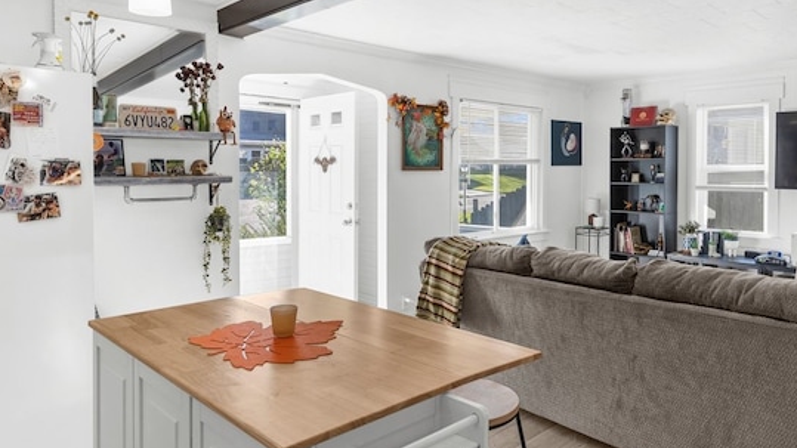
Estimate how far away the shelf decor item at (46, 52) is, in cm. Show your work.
Edge pixels: (47, 31), (47, 67)
Real span ≈ 16.3 cm
Apparent span = 67 − 31 = 36 px
Focal length ≈ 570 px
Distance = focal length × real span / apparent span = 570 × 16.3 / 36 = 258.1 cm
